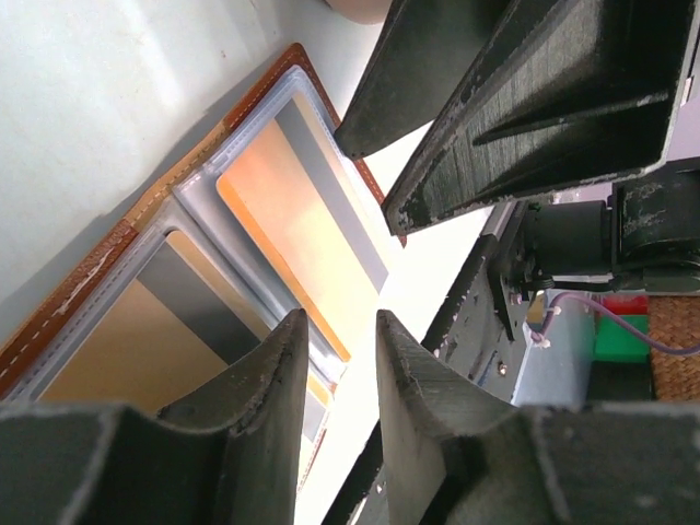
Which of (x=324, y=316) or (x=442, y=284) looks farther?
(x=442, y=284)

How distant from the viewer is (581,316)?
2.154ft

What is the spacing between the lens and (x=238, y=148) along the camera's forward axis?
13.9 centimetres

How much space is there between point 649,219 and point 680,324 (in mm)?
411

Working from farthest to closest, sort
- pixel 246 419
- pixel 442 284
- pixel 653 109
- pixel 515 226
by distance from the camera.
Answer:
pixel 515 226, pixel 442 284, pixel 653 109, pixel 246 419

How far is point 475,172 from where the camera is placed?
13.6 centimetres

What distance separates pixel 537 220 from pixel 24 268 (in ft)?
1.221

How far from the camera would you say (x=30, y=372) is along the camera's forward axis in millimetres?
93

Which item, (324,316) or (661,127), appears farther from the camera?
(324,316)

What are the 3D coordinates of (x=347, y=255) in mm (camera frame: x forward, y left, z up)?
(182, 1, 3)

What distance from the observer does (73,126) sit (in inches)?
4.28

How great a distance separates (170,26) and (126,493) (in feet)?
0.434

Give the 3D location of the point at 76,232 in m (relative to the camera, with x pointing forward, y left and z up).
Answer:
(0.108, 0.064, 0.007)

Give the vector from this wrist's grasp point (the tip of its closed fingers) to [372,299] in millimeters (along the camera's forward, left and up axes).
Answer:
(46, -12, 3)

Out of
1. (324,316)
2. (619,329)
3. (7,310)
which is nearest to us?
(7,310)

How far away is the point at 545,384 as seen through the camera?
0.467m

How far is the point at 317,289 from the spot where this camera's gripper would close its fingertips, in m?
0.021

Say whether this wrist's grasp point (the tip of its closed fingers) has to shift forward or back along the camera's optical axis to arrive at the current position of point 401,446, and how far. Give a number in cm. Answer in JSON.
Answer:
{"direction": "back", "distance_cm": 6.9}

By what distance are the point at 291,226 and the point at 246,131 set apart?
3.3 centimetres

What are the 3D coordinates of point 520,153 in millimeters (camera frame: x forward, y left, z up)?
(137, -49, 32)

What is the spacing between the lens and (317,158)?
170 mm

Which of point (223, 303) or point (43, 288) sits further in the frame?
point (223, 303)

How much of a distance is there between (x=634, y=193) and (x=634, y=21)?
26.3cm

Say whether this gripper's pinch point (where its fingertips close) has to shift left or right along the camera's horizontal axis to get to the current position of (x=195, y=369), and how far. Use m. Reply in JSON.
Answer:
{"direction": "left", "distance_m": 0.038}

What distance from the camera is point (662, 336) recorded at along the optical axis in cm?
63.7

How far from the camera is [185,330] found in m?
0.121
